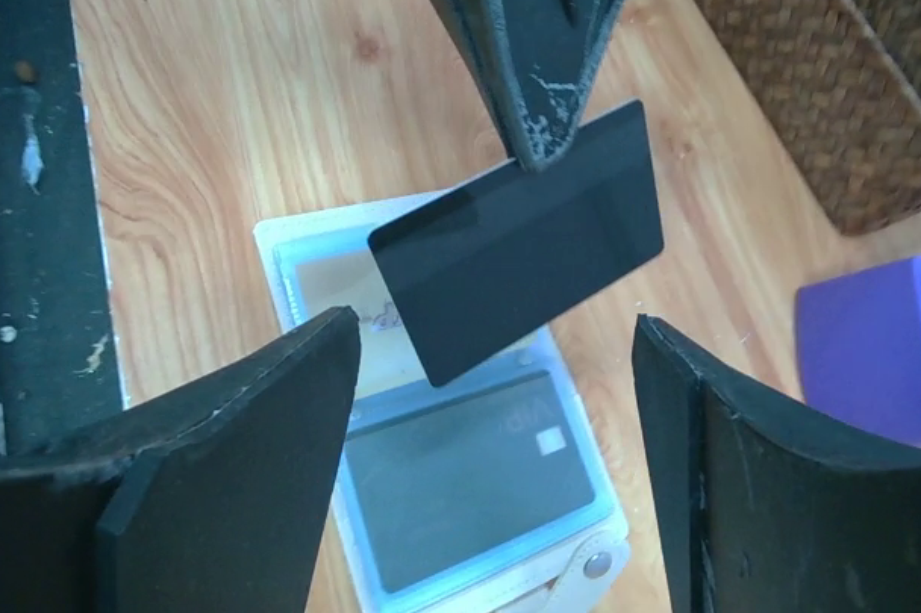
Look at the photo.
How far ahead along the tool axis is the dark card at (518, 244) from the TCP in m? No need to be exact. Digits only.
0.03
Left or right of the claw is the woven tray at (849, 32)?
right
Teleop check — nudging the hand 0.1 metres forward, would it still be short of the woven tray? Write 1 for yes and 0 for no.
1
